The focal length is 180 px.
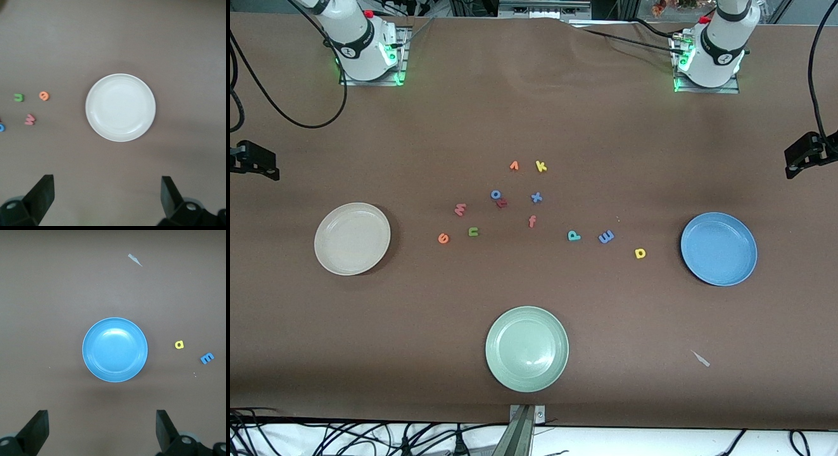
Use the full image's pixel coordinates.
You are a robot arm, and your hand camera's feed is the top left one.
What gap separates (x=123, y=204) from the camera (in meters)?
0.615

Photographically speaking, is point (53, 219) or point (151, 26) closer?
point (151, 26)

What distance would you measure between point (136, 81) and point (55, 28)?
0.269 m

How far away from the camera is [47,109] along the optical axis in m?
0.566

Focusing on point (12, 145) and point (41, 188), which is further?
point (12, 145)

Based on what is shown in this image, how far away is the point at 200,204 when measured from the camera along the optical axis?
23.14 inches

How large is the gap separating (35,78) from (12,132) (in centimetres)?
19.2

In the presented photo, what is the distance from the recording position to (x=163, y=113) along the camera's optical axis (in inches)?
21.10

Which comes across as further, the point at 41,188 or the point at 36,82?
the point at 36,82

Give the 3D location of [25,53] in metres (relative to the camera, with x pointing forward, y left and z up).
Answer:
(0.535, 0.252, 0.172)

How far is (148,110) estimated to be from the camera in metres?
0.524

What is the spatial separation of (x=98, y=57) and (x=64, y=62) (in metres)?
0.099

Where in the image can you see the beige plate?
(120, 106)

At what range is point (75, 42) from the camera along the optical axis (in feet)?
1.692

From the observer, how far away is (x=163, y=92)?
52.3 centimetres

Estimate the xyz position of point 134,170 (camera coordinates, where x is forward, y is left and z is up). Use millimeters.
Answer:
(583, -69, -184)

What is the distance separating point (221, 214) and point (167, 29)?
0.491 meters

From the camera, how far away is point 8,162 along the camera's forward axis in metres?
0.619
